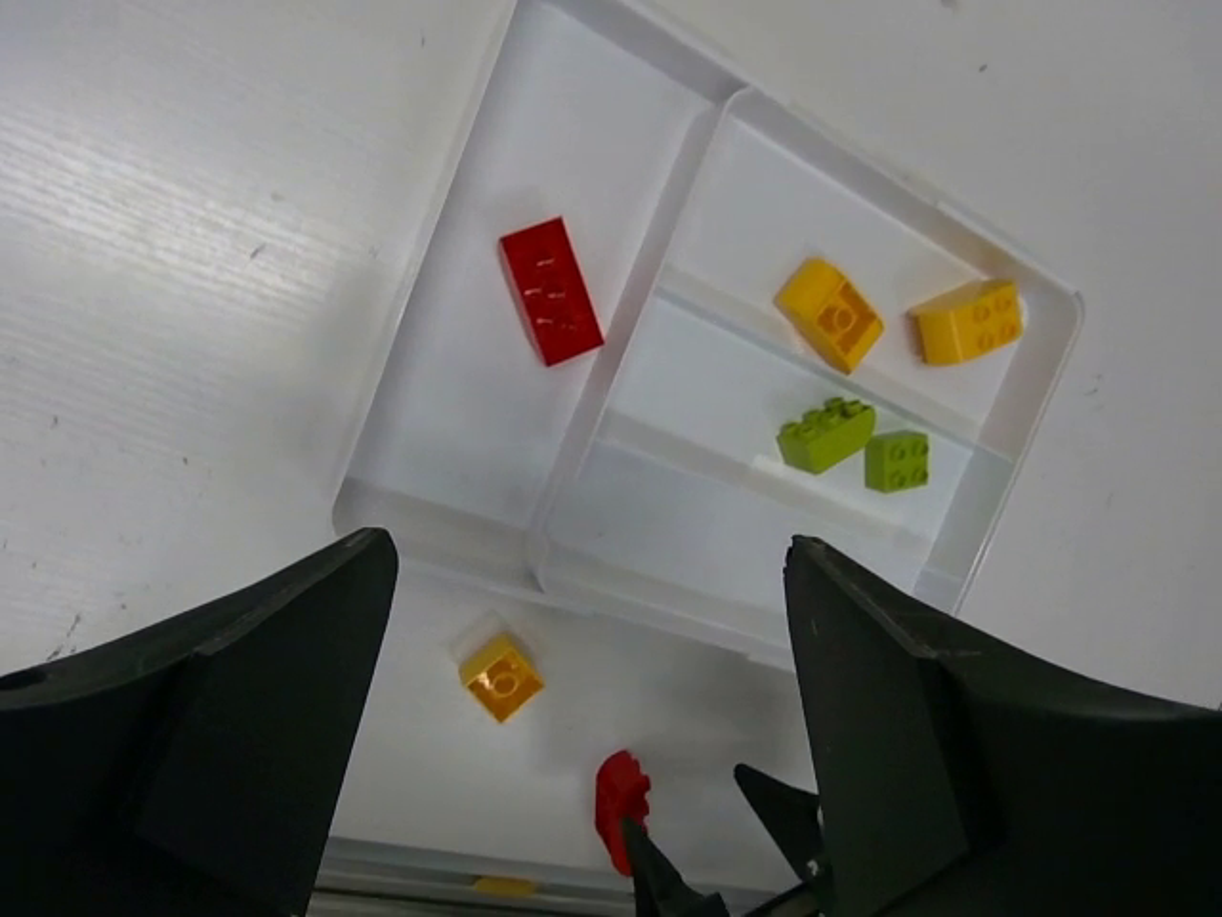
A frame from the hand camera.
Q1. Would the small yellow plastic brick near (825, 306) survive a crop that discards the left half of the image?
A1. yes

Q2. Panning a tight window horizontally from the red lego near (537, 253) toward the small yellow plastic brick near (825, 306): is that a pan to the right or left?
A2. right

